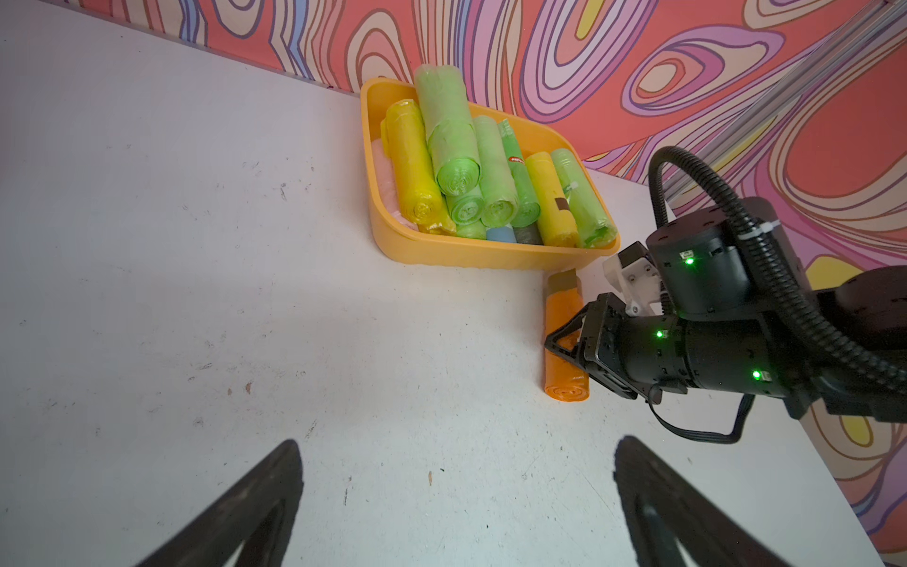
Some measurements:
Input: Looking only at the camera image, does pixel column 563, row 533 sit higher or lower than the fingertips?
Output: lower
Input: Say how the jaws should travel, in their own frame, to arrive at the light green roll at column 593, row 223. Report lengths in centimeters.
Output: right: 17.7 centimeters, down: 3.5 centimeters, forward: 32.8 centimeters
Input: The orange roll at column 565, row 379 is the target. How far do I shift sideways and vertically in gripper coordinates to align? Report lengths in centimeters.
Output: right: 11.8 centimeters, down: 15.4 centimeters
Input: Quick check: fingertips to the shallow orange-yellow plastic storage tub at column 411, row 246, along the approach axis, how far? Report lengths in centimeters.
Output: 22.9 centimeters
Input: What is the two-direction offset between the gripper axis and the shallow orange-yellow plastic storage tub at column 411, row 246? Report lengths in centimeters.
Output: left: 4.3 centimeters, down: 2.6 centimeters
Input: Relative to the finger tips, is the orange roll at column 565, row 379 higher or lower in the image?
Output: higher
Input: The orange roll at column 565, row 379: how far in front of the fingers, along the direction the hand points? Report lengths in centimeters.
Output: 19.5 centimeters
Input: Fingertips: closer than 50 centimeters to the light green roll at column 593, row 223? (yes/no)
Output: yes
